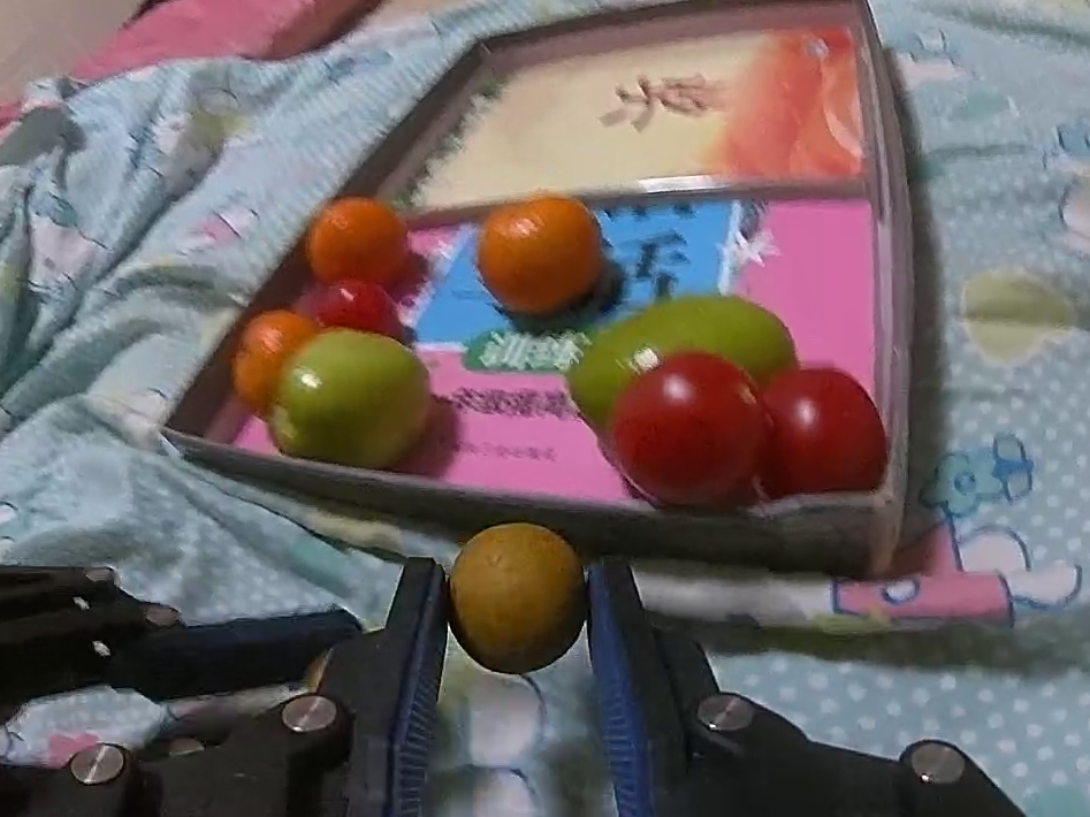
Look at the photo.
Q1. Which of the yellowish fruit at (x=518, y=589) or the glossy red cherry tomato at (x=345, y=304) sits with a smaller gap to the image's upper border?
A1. the glossy red cherry tomato

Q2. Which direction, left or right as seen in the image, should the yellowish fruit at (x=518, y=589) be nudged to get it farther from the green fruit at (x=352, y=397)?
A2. right

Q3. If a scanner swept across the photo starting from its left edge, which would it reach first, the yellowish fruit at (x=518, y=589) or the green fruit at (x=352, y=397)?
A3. the green fruit

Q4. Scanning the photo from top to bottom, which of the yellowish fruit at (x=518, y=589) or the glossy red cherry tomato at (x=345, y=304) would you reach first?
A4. the glossy red cherry tomato

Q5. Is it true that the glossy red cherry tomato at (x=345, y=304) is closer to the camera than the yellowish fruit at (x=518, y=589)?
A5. no

